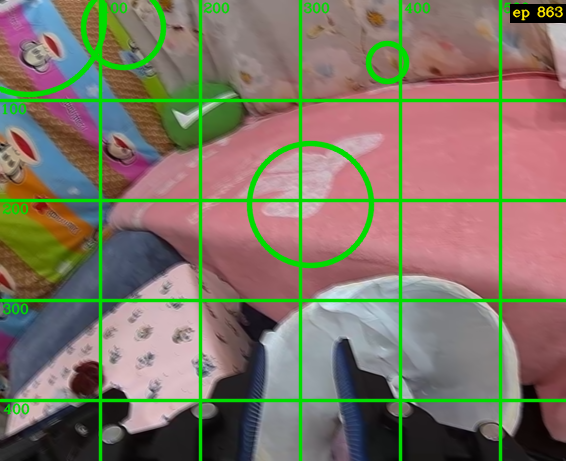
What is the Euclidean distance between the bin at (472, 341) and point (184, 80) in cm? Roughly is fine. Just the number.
141
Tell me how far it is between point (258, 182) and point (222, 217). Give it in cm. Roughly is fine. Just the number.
11
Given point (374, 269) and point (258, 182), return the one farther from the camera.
point (258, 182)
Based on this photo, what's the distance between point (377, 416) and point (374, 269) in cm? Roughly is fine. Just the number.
28
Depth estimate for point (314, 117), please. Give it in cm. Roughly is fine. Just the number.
83
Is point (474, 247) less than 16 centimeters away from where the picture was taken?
no
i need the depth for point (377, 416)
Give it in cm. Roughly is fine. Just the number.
7
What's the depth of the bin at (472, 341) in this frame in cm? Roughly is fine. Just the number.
26
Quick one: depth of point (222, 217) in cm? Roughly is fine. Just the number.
55
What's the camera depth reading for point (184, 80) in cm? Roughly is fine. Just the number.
123
